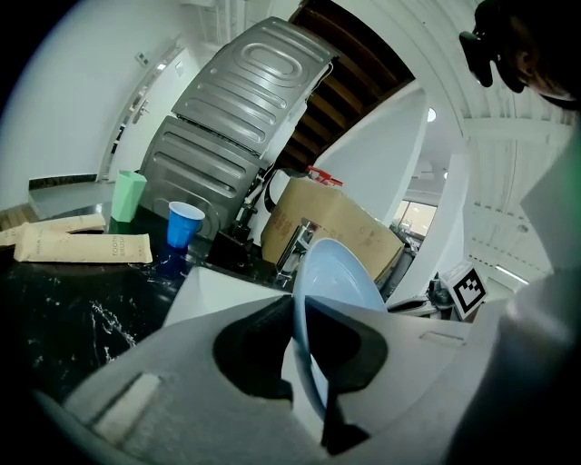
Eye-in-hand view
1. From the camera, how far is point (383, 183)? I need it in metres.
0.888 metres or so.
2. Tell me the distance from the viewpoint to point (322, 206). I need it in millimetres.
About 434 millimetres.
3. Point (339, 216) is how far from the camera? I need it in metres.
Its depth is about 0.424 metres.
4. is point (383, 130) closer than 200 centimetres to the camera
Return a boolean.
True
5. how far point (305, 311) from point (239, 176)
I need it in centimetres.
Straight line: 57.4 centimetres.
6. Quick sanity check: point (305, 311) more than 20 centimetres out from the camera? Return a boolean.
False
